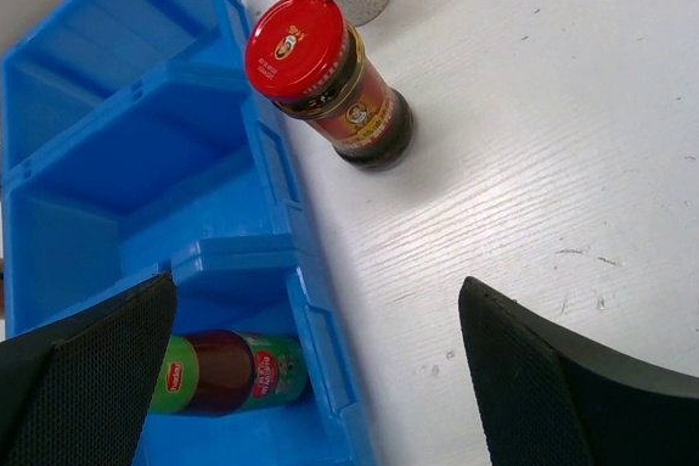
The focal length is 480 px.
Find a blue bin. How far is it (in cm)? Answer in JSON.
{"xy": [168, 173], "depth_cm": 45.3}
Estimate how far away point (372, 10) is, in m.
0.404
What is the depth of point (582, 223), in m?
0.305
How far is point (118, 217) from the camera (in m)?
0.496
